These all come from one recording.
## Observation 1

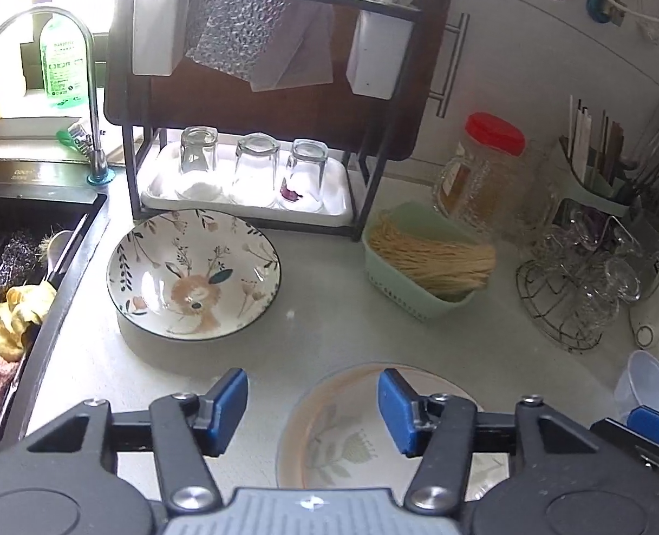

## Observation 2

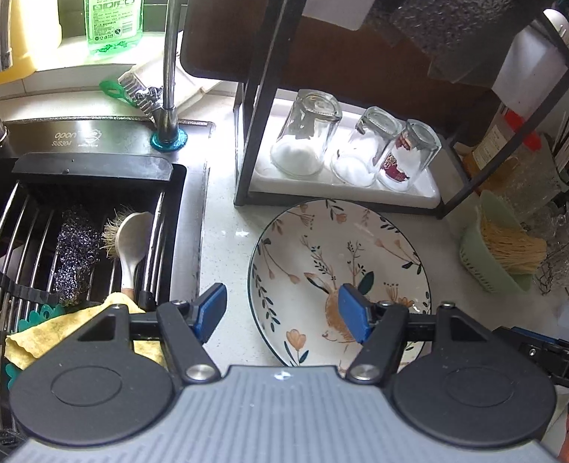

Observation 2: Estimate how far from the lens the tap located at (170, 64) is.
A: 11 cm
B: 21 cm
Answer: B: 21 cm
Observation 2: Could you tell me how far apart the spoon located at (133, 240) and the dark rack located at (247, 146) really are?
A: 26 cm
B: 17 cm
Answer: B: 17 cm
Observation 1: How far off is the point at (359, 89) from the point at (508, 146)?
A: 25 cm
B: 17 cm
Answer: A: 25 cm
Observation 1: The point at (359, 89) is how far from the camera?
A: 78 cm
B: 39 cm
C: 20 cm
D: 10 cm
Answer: B: 39 cm
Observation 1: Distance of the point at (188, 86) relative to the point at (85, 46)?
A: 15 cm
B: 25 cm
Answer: A: 15 cm
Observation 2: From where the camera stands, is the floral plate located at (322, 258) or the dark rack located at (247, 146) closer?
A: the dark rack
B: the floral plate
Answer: A: the dark rack
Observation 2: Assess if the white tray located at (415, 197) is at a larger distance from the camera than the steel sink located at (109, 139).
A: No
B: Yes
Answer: B: Yes
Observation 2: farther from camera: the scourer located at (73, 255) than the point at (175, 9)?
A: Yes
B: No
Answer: A: Yes
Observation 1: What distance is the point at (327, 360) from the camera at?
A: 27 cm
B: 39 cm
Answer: B: 39 cm
